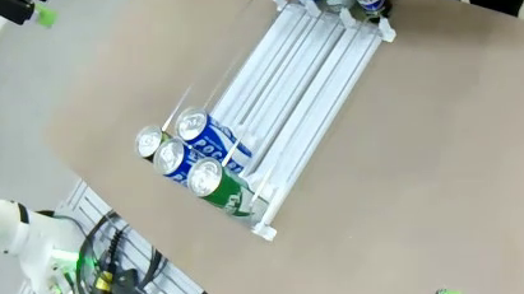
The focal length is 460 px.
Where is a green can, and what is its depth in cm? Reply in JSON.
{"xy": [212, 183], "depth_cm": 55.8}
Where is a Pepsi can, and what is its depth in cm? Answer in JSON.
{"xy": [207, 136], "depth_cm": 61.3}
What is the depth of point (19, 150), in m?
2.619
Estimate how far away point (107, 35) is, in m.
1.038
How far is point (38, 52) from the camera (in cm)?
299.9
